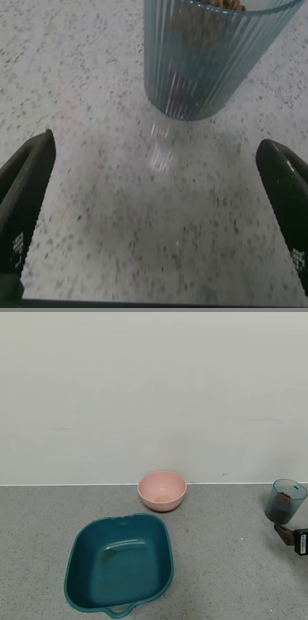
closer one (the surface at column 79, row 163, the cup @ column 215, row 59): The cup @ column 215, row 59.
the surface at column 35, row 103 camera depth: 21.8 centimetres.
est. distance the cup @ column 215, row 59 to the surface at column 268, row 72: 12.3 centimetres.
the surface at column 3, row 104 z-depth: 21.5 centimetres.
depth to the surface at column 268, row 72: 25.4 centimetres.
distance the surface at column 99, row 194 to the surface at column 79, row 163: 2.8 centimetres.
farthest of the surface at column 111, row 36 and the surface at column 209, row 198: The surface at column 111, row 36.
